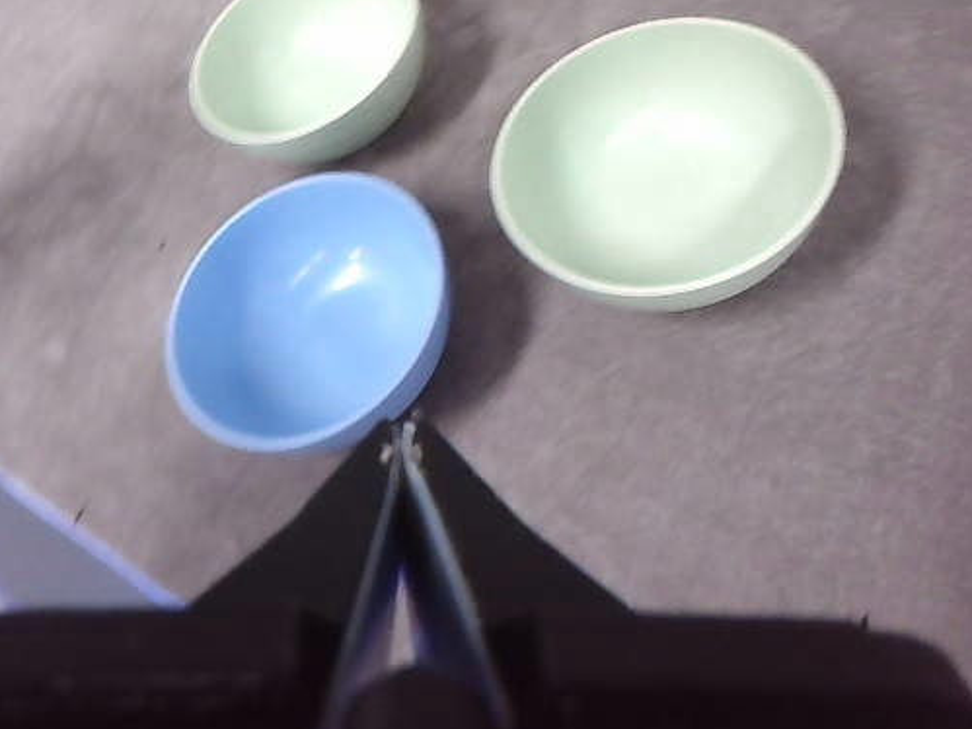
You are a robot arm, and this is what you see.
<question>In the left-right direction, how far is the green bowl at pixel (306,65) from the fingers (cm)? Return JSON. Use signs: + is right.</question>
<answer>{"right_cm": -5.7}</answer>
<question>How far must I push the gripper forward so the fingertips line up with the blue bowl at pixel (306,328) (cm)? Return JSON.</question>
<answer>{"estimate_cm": 28.6}</answer>
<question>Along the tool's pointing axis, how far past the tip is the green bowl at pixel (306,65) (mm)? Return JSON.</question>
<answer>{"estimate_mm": 422}</answer>
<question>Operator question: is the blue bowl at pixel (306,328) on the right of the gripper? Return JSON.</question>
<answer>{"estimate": false}</answer>
